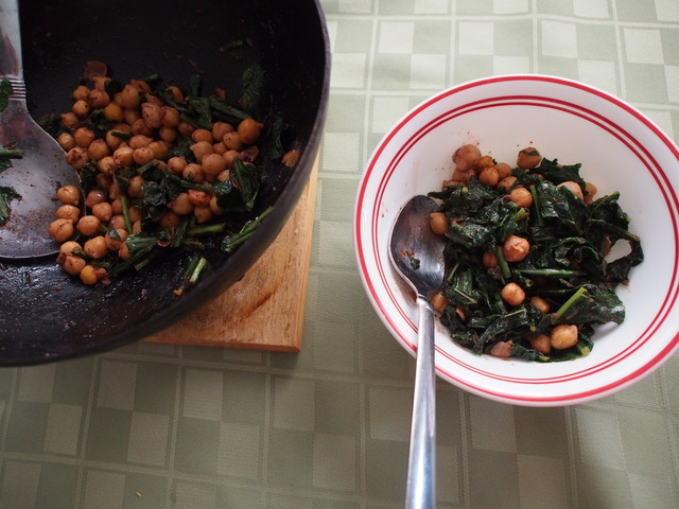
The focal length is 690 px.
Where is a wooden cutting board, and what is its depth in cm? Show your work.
Location: (259, 295)
Endpoints: (214, 346), (316, 159)
Size in the image = sqrt((316 - 214)**2 + (346 - 159)**2) = 213 px
Actual size ~ 12.0 cm
Distance from the camera = focal length * actual size / size in the image = 690 * 12.0 / 213 = 38.9 cm
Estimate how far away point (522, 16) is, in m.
0.452
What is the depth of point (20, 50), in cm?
40.2
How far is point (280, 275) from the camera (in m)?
0.392
